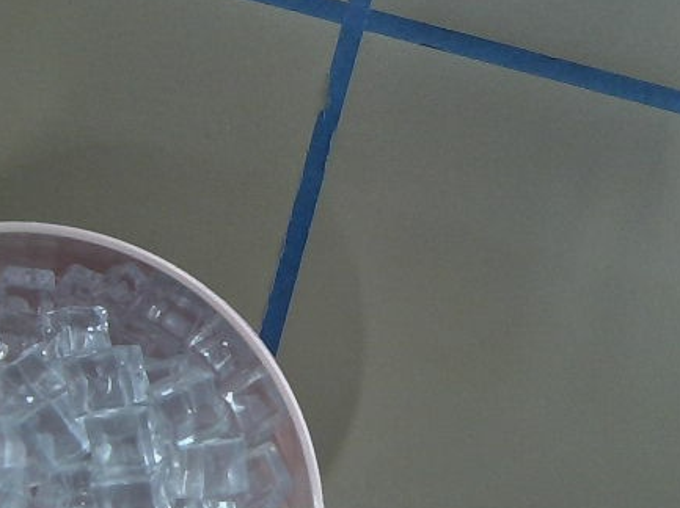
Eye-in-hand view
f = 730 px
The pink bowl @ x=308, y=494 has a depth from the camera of 10 in.
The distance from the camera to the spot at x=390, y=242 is 13 in.
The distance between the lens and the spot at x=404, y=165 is 13 in.
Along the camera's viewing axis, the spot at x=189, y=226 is 13 in out.
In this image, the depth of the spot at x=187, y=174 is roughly 13 in.
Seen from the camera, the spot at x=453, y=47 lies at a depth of 13 in.
